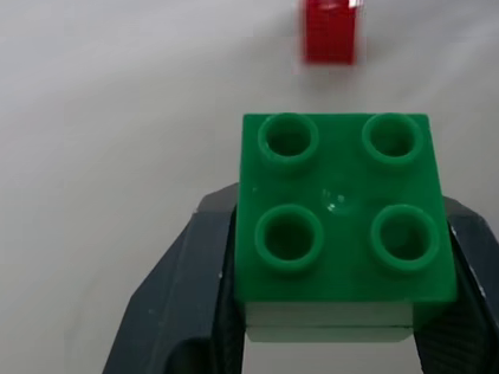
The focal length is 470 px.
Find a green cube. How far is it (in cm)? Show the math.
Position in the image: (344, 257)
Endpoints: (237, 226), (446, 226)
Span in the image = 446 - 237 = 209 px
Actual span ~ 3.2 cm
Distance = focal length * actual span / span in the image = 470 * 3.2 / 209 = 7.2 cm
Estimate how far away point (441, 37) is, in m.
0.269
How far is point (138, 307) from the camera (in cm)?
6.2
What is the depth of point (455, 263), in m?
0.071
